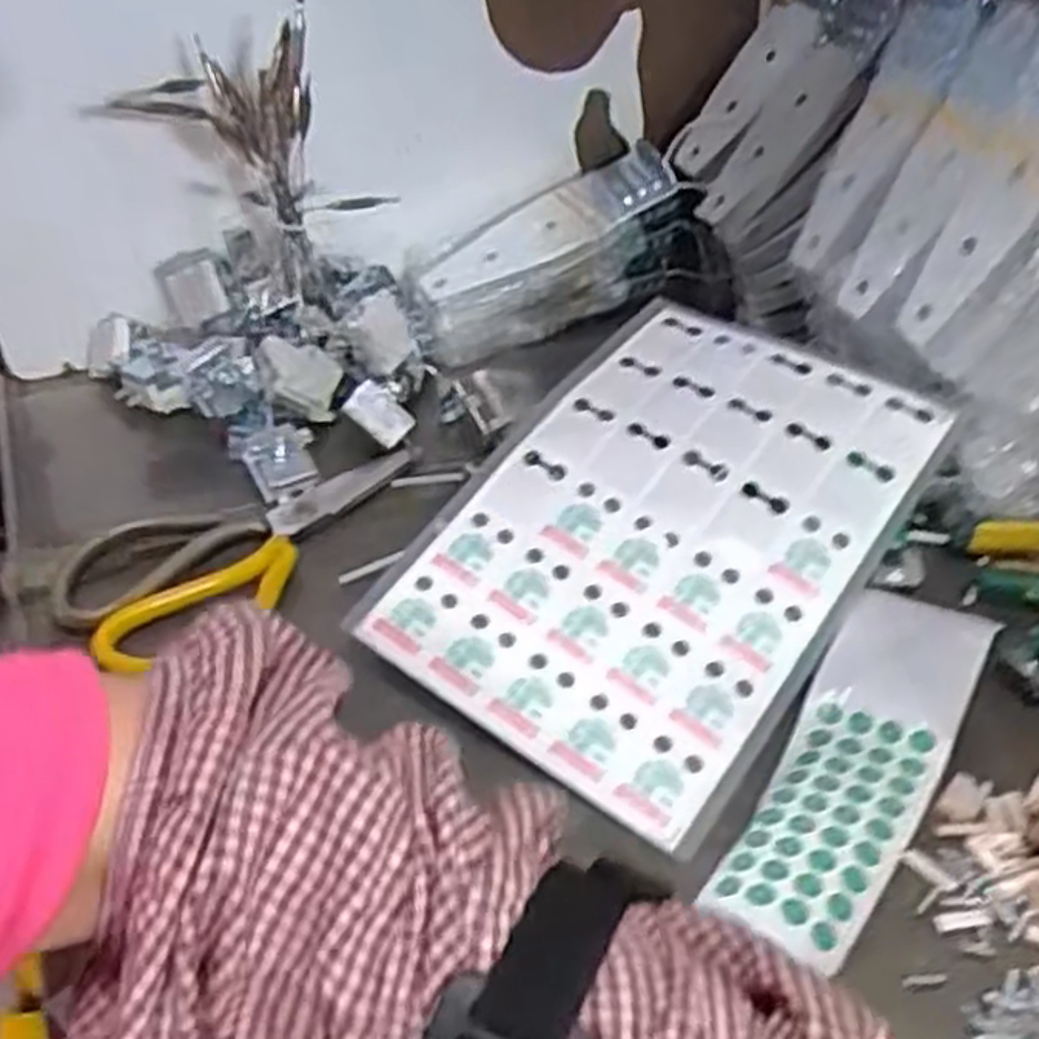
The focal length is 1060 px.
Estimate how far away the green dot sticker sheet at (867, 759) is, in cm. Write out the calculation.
Edge pixels: (940, 606), (767, 937)
Real span: about 15.5 cm
Span in pixels = sqrt((940 - 767)^2 + (937 - 606)^2) = 373 px
Distance from the camera = focal length * real span / span in pixels = 1060 * 15.5 / 373 = 44.0 cm
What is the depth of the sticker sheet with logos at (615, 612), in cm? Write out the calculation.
Edge pixels: (790, 343), (518, 754)
Real span: about 23.3 cm
Span in pixels = sqrt((790 - 518)^2 + (754 - 343)^2) = 493 px
Distance from the camera = focal length * real span / span in pixels = 1060 * 23.3 / 493 = 50.1 cm
